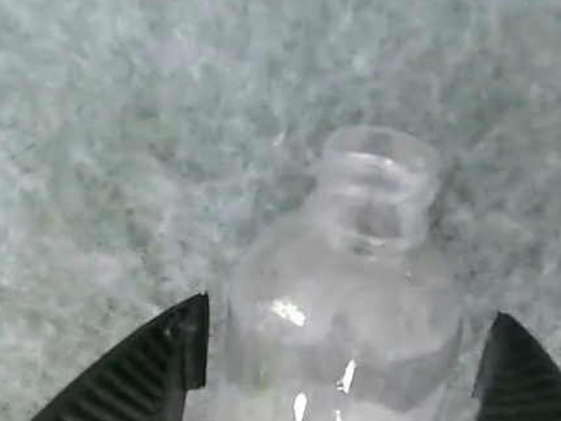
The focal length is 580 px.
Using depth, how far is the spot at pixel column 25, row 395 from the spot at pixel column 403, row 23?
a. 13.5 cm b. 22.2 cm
a
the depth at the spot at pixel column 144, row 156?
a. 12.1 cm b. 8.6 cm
a
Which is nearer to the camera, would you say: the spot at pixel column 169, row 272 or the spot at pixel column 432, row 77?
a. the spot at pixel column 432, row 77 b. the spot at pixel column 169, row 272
a
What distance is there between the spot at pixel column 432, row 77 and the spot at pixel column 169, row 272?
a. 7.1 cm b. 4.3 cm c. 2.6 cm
a
